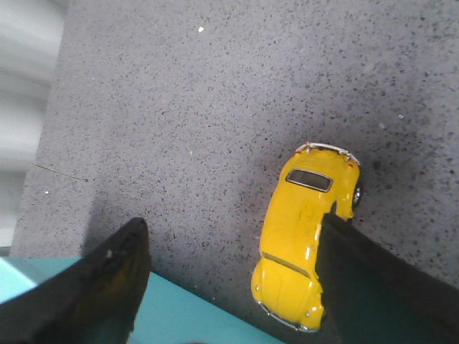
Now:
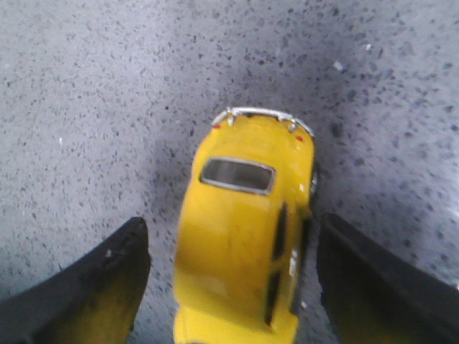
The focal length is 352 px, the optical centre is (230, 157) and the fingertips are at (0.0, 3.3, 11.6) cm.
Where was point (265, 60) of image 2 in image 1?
[335, 117]
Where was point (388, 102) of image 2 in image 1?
[411, 151]
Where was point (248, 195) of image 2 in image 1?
[314, 191]
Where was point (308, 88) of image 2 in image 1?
[361, 137]
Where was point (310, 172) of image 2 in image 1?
[355, 186]
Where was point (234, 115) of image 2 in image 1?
[310, 147]
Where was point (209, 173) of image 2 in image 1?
[292, 177]
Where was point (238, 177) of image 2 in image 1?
[309, 180]
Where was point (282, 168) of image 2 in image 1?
[337, 180]
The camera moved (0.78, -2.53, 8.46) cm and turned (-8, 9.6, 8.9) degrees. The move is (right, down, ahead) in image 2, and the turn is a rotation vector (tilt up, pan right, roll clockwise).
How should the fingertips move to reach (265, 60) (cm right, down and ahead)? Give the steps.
In image 1: (335, 117)
Lens distortion: small
Corrected for the turn = (335, 117) rotated by (8, -9.6, -8.9) degrees = (264, 57)
Disparity in y = 57 - 60 = -3 px, too small to triangulate
Depth by eye: about 14.0 cm
Right of the camera = (x - centre x) * depth / focal length = (265 - 230) * 14.0 / 352 = 1.4 cm
Down from the camera = (y - centre y) * depth / focal length = (60 - 157) * 14.0 / 352 = -3.9 cm
From the fingertips = (right, down, depth) - fingertips = (1.4, -3.9, 14.0) - (0.0, 3.3, 11.6) = (1.4, -7.2, 2.4) cm
Is that point where the fingertips would close? no
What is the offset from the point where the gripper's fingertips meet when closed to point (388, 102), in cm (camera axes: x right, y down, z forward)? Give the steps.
In image 1: (411, 151)
Lens distortion: small
Corrected for the turn = (411, 151) rotated by (8, -9.6, -8.9) degrees = (338, 81)
Disparity in x = 338 - 388 = -50 px
Pixels from centre = 338 - 230 = 108 px
Depth = (focal length * move right - pixels from centre * move ahead) / disparity = (352 * 0.78 - 108 * 8.46) / (-50) = (274.56 - 913.68) / (-50) = -639.12 / (-50) = 12.8 cm
Right of the camera = (x - centre x) * depth / focal length = (388 - 230) * 12.8 / 352 = 5.7 cm
Down from the camera = (y - centre y) * depth / focal length = (102 - 157) * 12.8 / 352 = -2.0 cm
From the fingertips = (right, down, depth) - fingertips = (5.7, -2.0, 12.8) - (0.0, 3.3, 11.6) = (5.7, -5.3, 1.2) cm
Is that point where the fingertips would close? no
